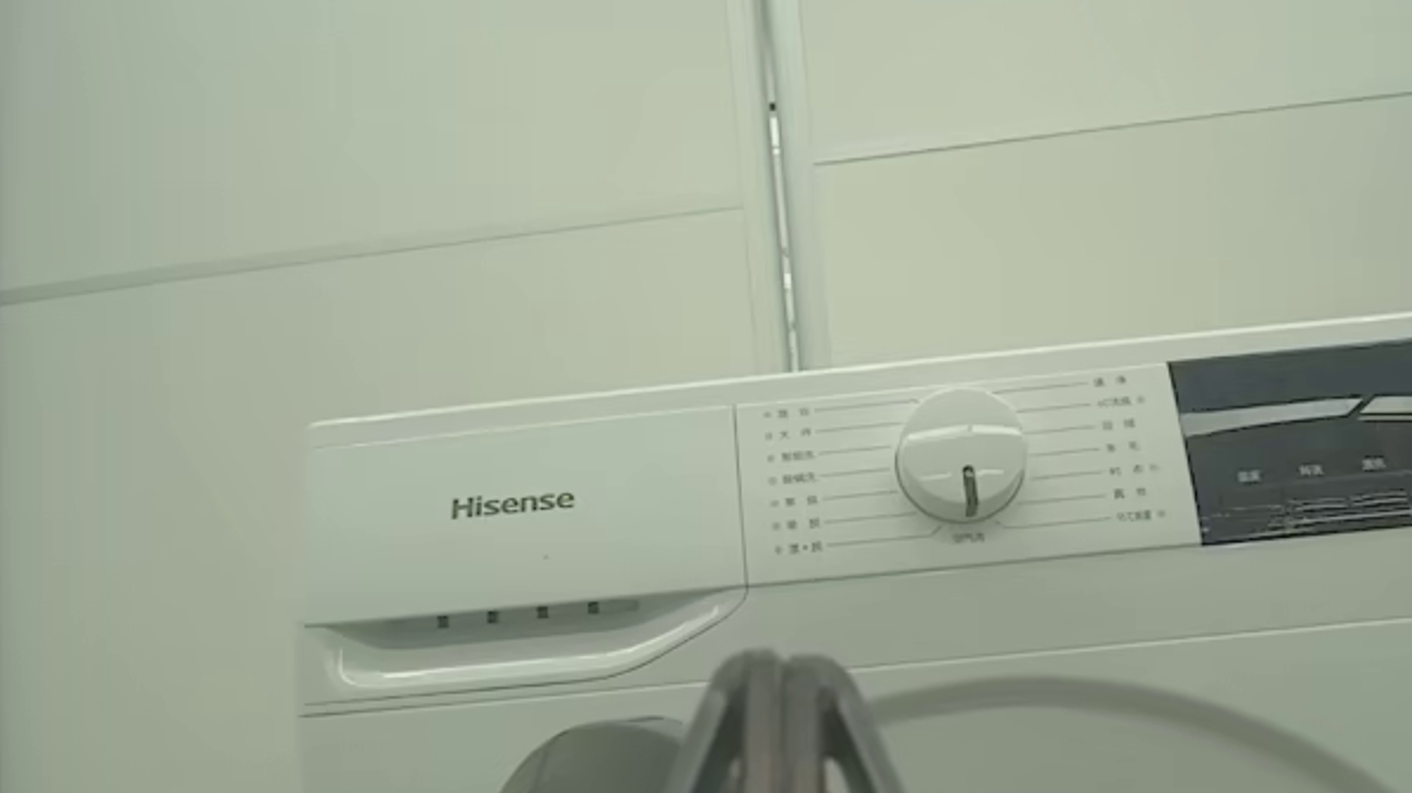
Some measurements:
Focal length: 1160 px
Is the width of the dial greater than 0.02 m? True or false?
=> true
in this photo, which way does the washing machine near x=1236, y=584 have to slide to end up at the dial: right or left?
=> left
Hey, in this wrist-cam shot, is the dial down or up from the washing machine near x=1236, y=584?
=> up
